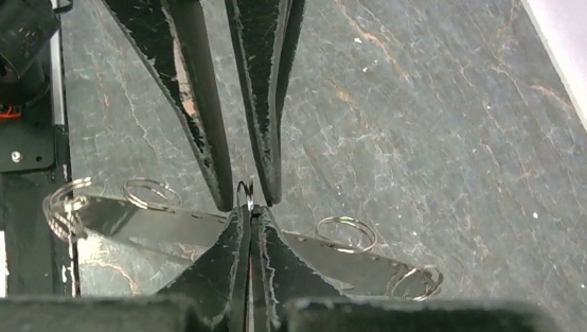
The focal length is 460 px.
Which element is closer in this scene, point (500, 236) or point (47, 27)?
point (47, 27)

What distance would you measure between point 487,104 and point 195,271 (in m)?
0.649

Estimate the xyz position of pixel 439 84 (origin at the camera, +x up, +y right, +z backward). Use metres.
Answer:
(0.113, 0.200, -0.651)

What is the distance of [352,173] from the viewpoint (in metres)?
0.557

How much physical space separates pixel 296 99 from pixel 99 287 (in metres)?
0.312

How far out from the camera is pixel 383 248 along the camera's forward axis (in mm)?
531

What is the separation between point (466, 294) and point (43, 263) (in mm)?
455

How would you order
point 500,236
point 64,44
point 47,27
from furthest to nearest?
1. point 500,236
2. point 64,44
3. point 47,27

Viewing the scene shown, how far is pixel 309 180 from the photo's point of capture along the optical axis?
1.759 ft

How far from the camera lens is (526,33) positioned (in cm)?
74.3

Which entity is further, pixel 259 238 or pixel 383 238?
pixel 383 238

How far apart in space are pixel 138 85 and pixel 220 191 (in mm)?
418

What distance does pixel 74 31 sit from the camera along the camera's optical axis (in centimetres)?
52.1

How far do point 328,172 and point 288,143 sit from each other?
0.058 m

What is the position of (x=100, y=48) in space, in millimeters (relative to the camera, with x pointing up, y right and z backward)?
(139, -229, -523)

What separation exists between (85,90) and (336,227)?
322 millimetres

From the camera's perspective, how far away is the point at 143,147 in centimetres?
49.2

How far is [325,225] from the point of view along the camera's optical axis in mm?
520

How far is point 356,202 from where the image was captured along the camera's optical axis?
1.784 feet

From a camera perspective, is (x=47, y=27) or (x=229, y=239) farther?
(x=47, y=27)

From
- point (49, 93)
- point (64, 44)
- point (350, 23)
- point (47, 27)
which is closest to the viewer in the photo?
point (47, 27)

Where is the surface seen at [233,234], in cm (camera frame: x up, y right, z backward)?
(-1.7, -1.5, -11.4)

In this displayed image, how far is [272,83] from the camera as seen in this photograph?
0.128 meters
